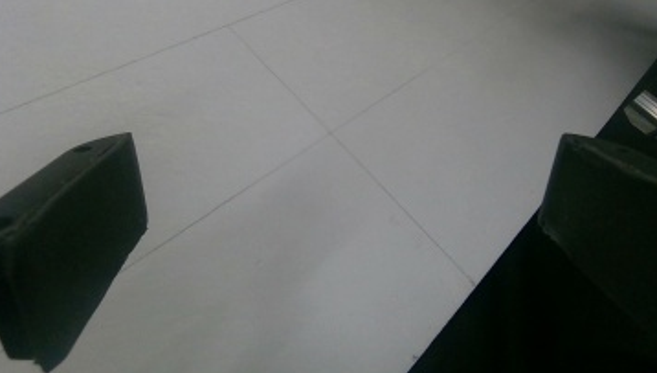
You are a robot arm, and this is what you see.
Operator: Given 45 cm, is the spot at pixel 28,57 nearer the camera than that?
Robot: yes
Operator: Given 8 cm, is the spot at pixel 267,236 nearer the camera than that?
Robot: no
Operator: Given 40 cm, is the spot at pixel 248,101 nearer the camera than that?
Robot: yes
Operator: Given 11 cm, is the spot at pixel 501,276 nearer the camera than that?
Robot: no
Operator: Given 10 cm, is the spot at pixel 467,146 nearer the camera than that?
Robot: no
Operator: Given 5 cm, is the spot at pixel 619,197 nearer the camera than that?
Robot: no
